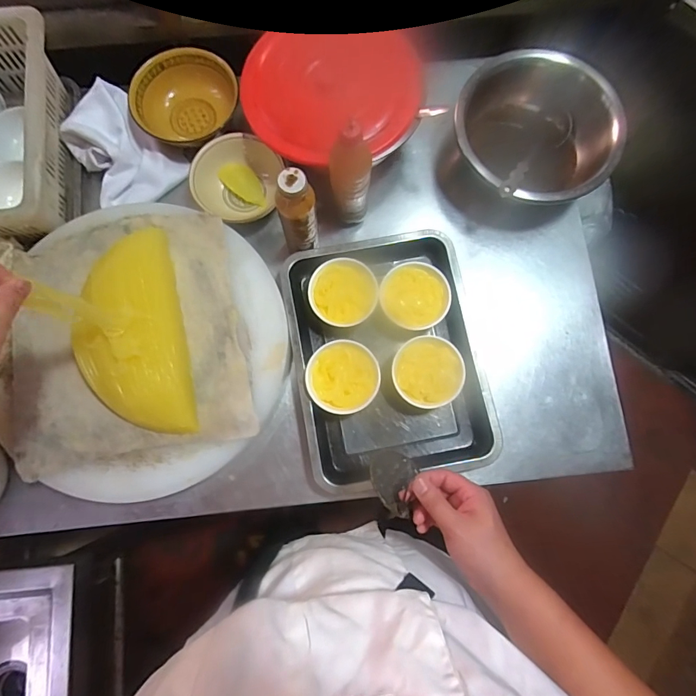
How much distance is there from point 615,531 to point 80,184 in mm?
1991

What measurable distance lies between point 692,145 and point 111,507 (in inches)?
54.99

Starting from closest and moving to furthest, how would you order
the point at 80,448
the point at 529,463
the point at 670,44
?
the point at 80,448
the point at 529,463
the point at 670,44

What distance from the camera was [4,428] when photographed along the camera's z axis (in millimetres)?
602

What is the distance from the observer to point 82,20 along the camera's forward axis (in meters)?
0.697

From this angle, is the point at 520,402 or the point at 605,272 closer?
the point at 520,402

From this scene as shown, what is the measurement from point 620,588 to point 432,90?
1.788m

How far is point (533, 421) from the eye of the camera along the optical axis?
0.692 meters

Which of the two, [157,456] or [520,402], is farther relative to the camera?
[520,402]

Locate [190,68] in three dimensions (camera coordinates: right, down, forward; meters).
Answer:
(-0.275, -0.490, 0.717)

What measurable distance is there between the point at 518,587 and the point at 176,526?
1275mm

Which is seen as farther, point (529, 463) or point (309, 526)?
point (309, 526)

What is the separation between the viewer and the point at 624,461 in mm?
681

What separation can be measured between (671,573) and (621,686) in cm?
158.5

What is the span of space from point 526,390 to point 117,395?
0.639m

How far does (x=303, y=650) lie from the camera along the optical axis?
29.3cm

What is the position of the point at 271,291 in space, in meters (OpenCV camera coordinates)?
(-0.121, -0.089, 0.651)

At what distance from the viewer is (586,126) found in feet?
2.330

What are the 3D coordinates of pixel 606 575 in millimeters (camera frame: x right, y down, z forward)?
(977, 862, 1549)

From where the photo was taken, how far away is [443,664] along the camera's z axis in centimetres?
28.1

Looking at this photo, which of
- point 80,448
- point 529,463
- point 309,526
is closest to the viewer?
point 80,448

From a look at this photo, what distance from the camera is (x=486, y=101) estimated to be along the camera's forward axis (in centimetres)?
72.0

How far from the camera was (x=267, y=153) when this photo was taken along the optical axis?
0.700 metres
